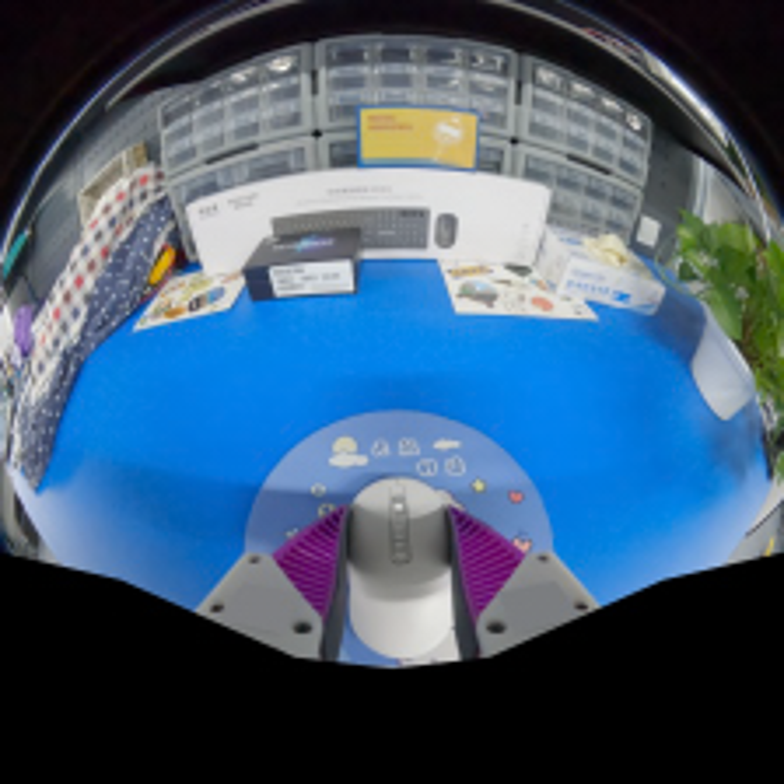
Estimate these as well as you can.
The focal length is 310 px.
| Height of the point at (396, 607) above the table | 4.4cm |
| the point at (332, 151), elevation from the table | 16.3cm |
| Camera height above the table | 20.9cm |
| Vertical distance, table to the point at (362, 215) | 7.1cm |
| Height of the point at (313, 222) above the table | 6.8cm |
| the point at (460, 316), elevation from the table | 0.0cm |
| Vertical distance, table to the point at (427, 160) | 15.2cm |
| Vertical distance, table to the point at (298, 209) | 8.9cm |
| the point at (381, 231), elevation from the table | 4.7cm |
